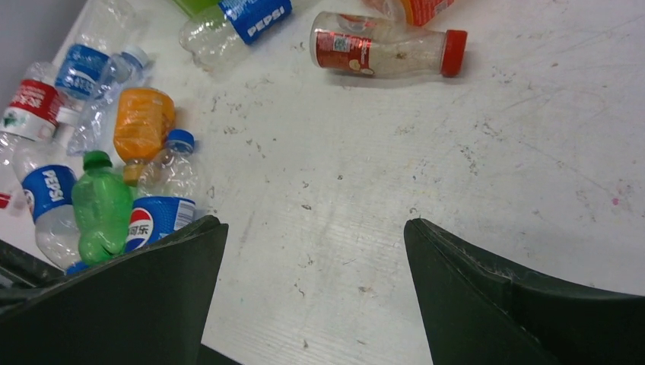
Is the small orange bottle at <146, 106> on the gripper's right or left side?
(1) left
(2) right
1
how far till the fingertips are even with the small orange bottle at <146, 106>
(1) 37.3cm
(2) 24.0cm
2
